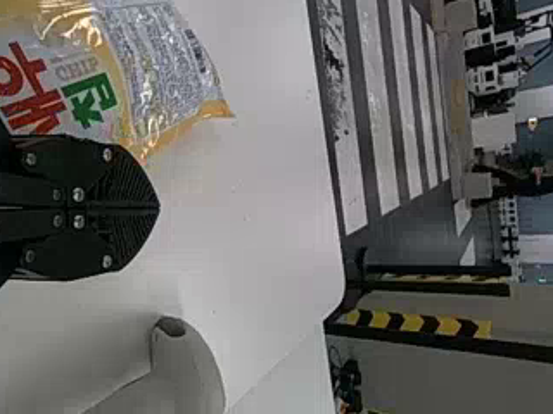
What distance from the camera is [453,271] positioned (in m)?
2.386

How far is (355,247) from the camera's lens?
8.467 feet

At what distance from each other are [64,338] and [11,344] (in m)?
0.030

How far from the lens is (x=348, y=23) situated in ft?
8.981

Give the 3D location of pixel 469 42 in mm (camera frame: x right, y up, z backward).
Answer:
(3994, 3429, -7776)

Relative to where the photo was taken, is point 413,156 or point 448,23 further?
point 448,23

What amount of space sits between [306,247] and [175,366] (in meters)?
0.281

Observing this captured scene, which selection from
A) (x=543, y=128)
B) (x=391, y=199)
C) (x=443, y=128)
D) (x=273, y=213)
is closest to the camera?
(x=273, y=213)

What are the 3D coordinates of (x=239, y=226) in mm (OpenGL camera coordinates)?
(-38, -20, -388)

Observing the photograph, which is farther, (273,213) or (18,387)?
(273,213)

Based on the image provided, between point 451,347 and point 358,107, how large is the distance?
1.943 metres

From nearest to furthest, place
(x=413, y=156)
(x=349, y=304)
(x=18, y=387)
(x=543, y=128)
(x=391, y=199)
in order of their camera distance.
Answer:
(x=18, y=387) < (x=349, y=304) < (x=391, y=199) < (x=413, y=156) < (x=543, y=128)

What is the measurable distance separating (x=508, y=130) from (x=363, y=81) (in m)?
6.195

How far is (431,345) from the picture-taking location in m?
1.336

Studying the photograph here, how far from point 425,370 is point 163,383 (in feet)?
7.433

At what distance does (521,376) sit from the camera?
188.6 cm

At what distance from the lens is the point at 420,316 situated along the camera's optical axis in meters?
2.155

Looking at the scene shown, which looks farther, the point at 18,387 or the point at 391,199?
the point at 391,199

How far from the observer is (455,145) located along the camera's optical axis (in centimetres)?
617.9

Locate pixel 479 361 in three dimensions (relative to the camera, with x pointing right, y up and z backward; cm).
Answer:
(107.0, -81.6, -198.5)

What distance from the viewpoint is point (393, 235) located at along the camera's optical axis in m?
3.312

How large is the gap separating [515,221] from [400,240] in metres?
11.761

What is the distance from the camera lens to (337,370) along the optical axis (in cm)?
219.2
